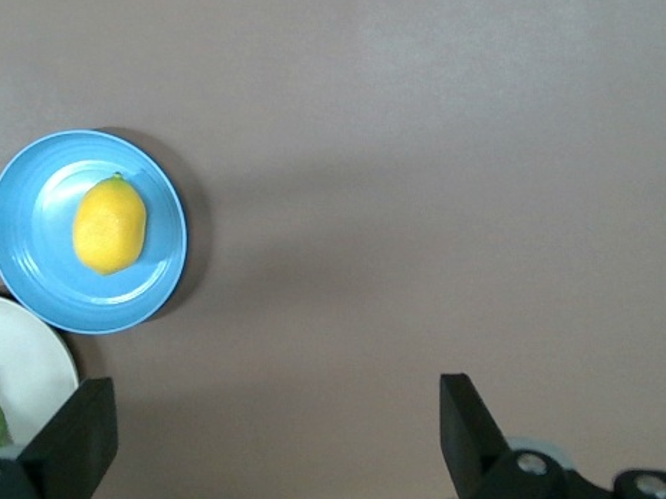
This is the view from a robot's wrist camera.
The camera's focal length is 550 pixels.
Give your best guess for how wide the lemon seen at (107,230) is. I need it in centimetres. -> 6.9
